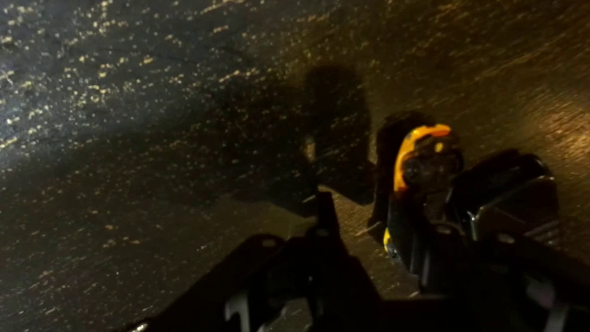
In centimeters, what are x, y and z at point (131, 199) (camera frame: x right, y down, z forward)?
(-6.9, 1.4, 15.6)

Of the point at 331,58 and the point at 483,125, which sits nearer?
the point at 331,58

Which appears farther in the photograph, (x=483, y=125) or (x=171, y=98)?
(x=483, y=125)

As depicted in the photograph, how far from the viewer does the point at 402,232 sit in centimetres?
15.2

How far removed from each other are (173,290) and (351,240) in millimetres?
92

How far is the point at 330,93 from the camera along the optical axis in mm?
162

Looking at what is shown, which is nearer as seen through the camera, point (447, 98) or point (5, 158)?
point (5, 158)

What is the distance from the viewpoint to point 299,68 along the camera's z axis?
0.508ft

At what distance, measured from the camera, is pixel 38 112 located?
0.137 metres

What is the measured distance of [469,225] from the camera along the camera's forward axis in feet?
0.610

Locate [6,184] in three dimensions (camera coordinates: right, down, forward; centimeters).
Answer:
(-11.2, 0.7, 14.2)

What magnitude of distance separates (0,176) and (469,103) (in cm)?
20.6

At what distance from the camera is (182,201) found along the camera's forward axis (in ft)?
0.530

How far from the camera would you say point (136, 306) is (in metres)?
0.173

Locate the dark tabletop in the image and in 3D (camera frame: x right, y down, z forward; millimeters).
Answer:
(124, 250), at (-76, 38, 162)

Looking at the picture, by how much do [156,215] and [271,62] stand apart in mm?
83

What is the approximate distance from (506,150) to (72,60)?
20.7 centimetres

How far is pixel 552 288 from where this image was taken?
0.102 m
